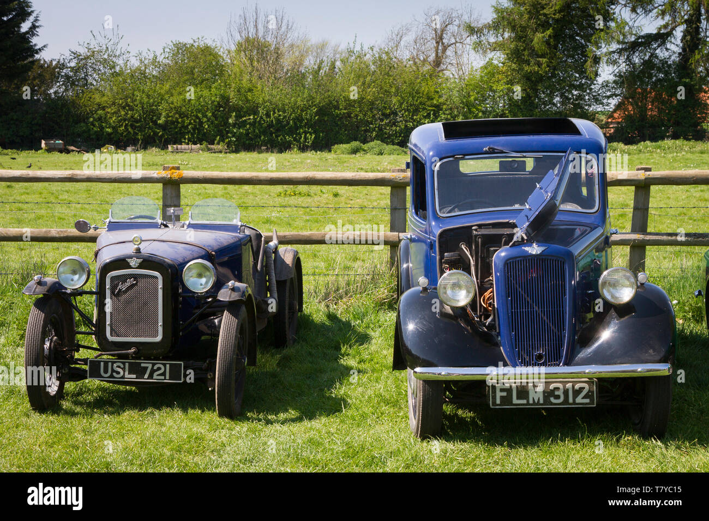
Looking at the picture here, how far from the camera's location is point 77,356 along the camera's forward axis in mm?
5422

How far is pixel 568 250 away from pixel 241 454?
2434 mm

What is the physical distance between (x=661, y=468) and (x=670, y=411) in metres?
0.40

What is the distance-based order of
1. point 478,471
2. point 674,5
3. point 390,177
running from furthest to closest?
point 674,5 → point 390,177 → point 478,471

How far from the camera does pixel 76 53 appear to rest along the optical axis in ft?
129

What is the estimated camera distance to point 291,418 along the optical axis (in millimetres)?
4316

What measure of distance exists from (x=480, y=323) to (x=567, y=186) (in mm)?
1443

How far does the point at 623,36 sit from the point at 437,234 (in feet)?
106

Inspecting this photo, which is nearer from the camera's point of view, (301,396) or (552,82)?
(301,396)

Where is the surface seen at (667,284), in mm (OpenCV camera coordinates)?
(3386, 256, 6637)

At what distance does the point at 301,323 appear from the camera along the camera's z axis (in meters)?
6.51

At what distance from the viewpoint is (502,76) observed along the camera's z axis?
35094 mm

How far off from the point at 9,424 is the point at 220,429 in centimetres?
145

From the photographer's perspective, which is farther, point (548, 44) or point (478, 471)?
point (548, 44)

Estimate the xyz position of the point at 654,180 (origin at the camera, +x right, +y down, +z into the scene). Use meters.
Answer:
(3.18, -0.85, 6.50)

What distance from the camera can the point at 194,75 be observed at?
39.5 m

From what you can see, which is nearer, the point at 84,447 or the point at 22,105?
the point at 84,447

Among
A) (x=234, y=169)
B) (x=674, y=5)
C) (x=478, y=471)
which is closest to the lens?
(x=478, y=471)

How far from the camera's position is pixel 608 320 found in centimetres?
399

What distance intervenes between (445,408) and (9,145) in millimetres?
35021

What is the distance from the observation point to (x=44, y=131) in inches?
1340

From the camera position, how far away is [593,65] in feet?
107

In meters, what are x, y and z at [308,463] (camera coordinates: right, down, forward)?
(-0.27, 1.21, 3.65)
